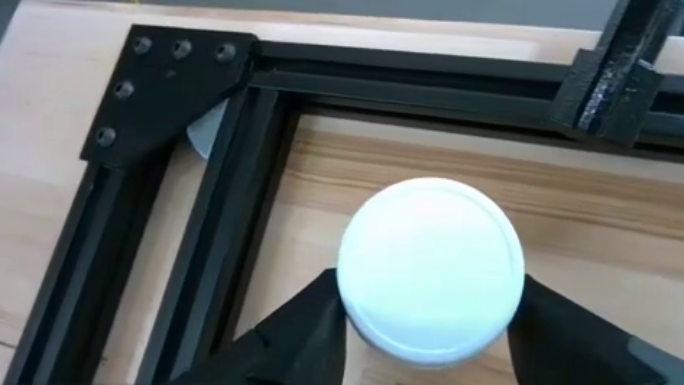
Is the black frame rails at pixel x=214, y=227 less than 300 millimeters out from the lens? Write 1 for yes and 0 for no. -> 1
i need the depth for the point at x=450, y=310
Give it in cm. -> 9
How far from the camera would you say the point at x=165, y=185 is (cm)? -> 21
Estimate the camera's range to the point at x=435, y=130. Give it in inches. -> 7
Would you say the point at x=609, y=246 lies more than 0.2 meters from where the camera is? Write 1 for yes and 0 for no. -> 0
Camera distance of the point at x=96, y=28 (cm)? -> 25
